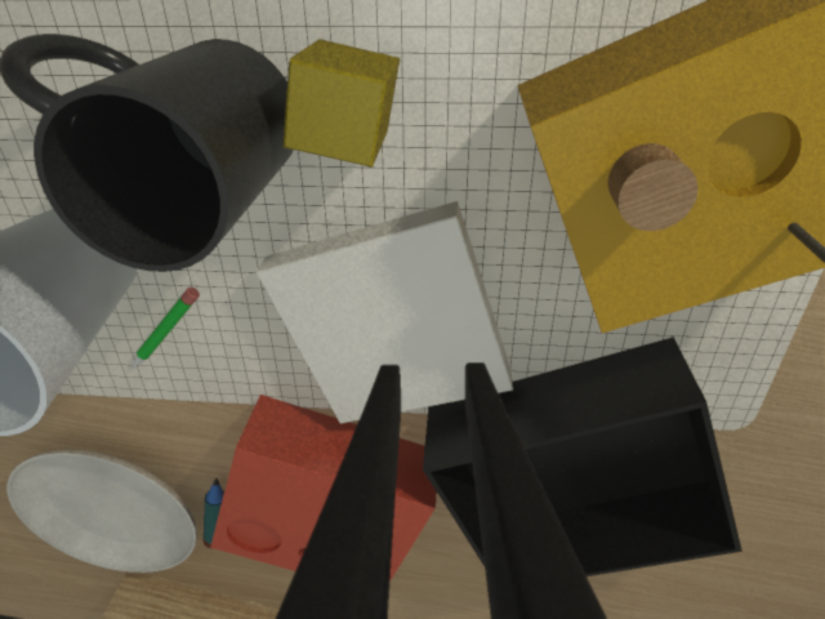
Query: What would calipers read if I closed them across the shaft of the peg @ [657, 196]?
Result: 2.8 cm
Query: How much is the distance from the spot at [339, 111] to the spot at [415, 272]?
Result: 10.7 cm
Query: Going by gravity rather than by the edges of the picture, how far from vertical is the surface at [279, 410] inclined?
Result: 0 deg
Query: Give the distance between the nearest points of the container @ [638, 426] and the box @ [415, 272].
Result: 1.1 cm
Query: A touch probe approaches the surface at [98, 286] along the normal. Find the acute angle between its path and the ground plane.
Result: 7 deg
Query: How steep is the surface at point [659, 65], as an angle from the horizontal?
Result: 89 deg
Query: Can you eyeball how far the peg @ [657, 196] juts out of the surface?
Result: 1.9 cm
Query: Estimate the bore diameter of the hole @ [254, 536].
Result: 4.2 cm
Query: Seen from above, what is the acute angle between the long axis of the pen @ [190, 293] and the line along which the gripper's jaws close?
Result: 46 deg
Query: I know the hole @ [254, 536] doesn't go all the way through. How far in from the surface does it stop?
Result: 0.4 cm
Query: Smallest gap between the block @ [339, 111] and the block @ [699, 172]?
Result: 5.9 cm
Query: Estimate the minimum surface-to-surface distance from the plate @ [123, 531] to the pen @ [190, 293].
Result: 9.5 cm
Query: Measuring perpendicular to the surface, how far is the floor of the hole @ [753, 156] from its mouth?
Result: 0.9 cm
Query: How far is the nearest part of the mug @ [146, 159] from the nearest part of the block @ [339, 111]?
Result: 0.7 cm
